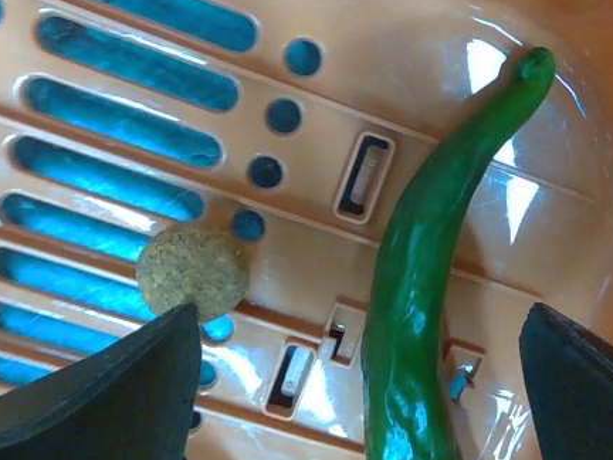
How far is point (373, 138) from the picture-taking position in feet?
0.541

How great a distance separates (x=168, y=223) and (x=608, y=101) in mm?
123

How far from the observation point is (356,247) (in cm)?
17.2

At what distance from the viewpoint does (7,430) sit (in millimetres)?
78

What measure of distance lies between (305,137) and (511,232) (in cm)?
6.3

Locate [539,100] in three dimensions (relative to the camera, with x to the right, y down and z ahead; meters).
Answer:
(0.059, -0.033, 0.150)

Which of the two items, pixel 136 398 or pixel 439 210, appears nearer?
pixel 136 398

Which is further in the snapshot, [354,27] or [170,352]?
[354,27]

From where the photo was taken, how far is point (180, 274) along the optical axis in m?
0.161

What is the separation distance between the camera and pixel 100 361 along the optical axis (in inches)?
4.28

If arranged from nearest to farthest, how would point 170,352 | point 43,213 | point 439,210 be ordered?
point 170,352 → point 439,210 → point 43,213

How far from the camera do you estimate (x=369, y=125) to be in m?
0.164

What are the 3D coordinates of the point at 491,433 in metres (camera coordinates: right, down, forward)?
(0.058, 0.063, 0.184)

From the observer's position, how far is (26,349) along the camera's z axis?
182 mm

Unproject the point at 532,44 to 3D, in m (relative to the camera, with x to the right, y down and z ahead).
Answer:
(0.059, -0.048, 0.155)

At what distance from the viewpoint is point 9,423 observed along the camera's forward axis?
81mm

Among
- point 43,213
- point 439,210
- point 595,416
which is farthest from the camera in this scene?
point 43,213

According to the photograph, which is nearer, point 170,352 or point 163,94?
point 170,352

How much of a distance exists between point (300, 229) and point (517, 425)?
91 mm

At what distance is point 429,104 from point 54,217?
4.15 inches

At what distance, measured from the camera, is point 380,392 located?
0.159 m

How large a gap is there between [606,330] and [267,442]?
107 mm

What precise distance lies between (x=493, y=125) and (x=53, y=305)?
130 millimetres
